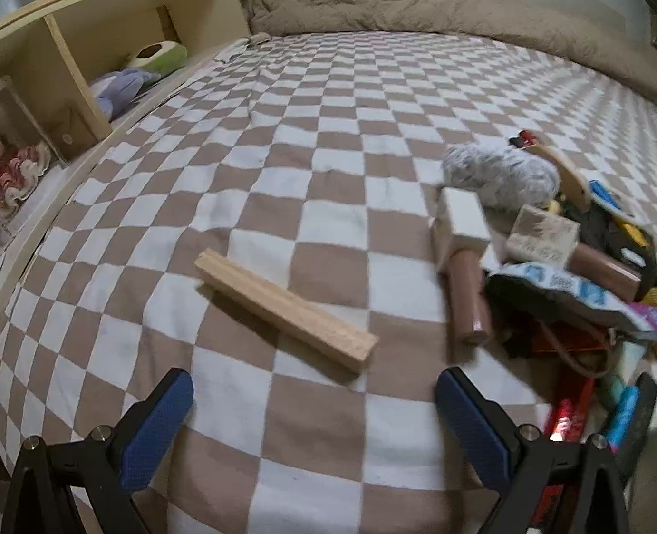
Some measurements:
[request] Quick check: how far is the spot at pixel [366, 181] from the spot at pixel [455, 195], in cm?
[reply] Roughly 7.1 cm in a straight line.
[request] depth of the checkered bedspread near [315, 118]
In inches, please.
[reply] 11.0 in, roughly.
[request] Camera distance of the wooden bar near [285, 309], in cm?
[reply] Looks like 12.4 cm.
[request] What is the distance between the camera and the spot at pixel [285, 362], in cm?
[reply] Roughly 11.9 cm.
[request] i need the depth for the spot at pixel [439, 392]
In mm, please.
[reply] It's 104 mm away.
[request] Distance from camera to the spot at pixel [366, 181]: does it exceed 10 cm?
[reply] yes
